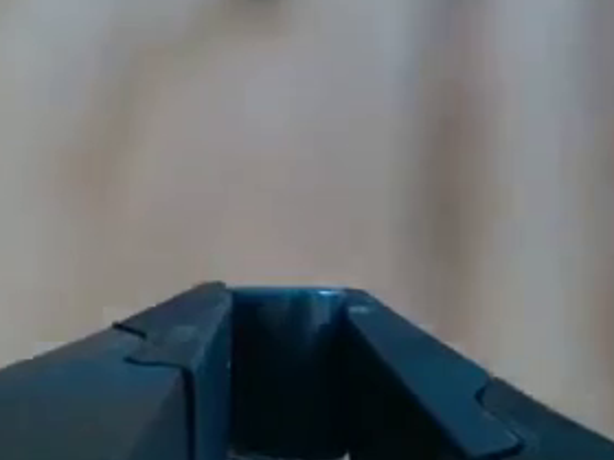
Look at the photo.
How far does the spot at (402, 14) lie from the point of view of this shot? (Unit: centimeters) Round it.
It's roughly 23 cm from the lens.
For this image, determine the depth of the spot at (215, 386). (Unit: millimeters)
About 79 mm from the camera.
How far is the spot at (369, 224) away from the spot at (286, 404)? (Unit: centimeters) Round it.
About 12 cm, straight-line.
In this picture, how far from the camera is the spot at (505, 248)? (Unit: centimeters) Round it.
Roughly 20 cm.
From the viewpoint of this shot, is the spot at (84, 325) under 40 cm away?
yes
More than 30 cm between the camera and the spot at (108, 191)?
no
